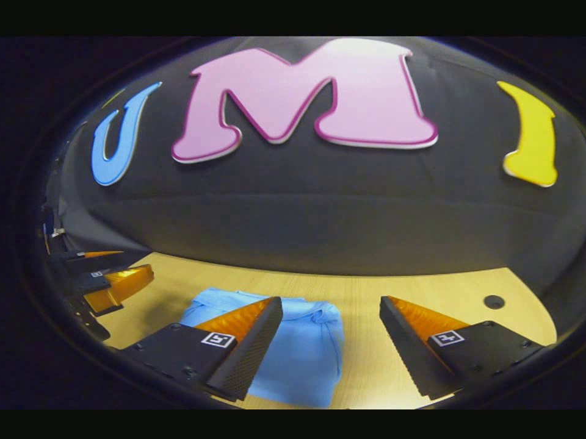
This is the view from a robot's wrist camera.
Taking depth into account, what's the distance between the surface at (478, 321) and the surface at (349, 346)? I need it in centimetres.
27.8 centimeters
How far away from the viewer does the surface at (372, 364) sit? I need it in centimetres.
20.2 centimeters
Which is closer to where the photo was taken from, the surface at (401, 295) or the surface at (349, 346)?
The surface at (349, 346)
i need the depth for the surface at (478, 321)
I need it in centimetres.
19.6 centimeters
